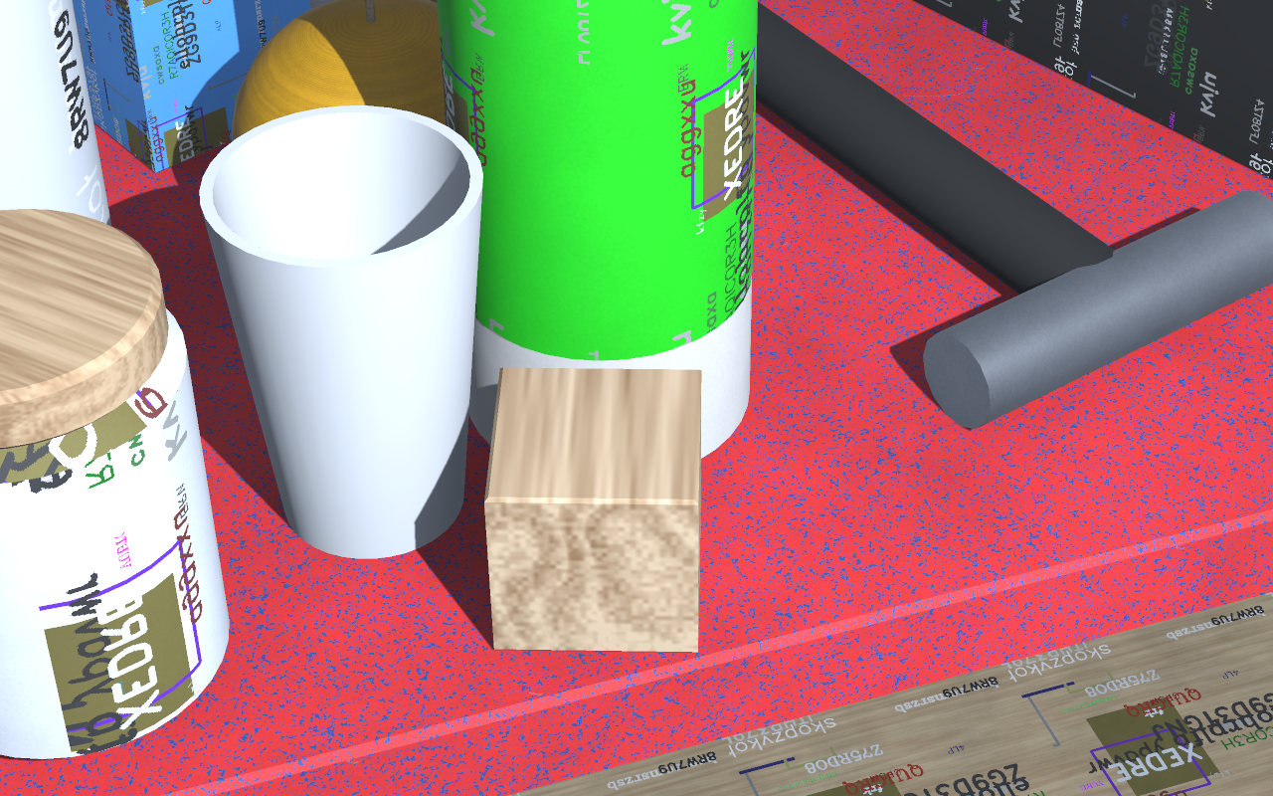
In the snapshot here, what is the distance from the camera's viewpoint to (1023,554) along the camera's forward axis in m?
0.637

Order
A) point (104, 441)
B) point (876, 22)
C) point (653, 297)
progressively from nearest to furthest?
point (104, 441), point (653, 297), point (876, 22)

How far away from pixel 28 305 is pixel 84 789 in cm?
11.5

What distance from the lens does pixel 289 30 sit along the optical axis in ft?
2.289

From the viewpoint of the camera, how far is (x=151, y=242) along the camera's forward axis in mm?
743

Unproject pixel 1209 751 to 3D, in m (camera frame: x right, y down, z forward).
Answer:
(0.392, 0.242, 1.761)

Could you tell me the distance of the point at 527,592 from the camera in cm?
60.0

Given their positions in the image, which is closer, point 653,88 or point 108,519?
point 108,519

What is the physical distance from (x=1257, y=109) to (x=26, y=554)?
392 mm

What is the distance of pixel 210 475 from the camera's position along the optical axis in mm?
664

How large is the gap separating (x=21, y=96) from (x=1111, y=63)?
333 mm

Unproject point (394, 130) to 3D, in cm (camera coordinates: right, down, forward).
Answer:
(-5.8, -6.4, 61.8)

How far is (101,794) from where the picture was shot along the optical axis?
580mm

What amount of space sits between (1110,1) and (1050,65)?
3.7cm

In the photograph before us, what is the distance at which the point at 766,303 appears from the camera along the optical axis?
2.352ft

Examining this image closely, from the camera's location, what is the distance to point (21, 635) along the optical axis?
21.86 inches

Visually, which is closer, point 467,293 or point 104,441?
point 104,441
